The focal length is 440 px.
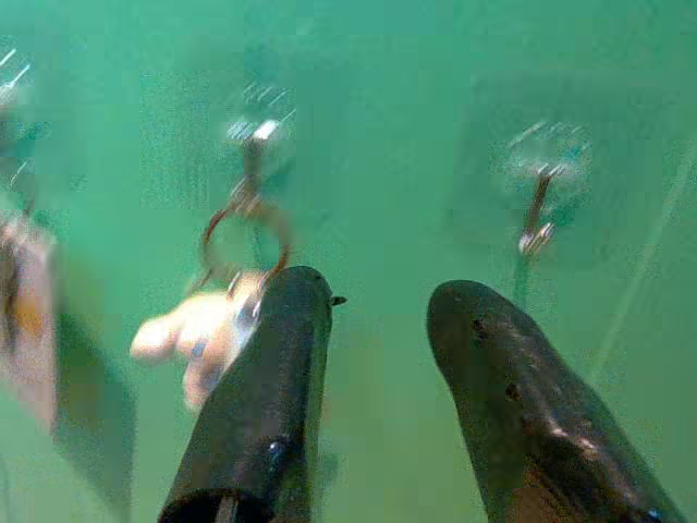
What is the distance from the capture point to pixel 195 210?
0.15 meters

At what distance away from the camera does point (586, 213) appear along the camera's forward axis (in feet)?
0.36

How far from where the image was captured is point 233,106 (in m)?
0.13

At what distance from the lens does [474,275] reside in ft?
0.41

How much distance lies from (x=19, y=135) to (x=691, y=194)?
0.21 m

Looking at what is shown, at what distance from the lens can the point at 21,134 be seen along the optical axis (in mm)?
164

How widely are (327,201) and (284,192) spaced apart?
0.01 m

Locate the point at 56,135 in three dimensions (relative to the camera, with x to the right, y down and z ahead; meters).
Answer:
(-0.107, -0.044, 0.160)

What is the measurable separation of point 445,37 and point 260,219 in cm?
7.4

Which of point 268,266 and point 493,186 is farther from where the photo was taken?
point 268,266

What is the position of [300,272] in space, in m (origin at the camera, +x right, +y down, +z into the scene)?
(-0.012, 0.004, 0.106)

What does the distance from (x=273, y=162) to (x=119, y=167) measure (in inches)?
2.49

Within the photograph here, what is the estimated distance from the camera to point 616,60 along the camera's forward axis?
0.10 metres

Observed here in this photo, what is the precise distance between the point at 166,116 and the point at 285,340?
106 mm

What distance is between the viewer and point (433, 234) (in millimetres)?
125

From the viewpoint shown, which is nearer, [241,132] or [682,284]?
[682,284]

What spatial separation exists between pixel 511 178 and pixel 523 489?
0.08 m

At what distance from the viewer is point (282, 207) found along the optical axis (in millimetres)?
136

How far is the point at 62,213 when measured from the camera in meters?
0.17

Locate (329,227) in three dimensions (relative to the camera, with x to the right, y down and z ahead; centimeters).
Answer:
(-0.6, -0.9, 13.2)

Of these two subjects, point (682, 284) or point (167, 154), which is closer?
point (682, 284)
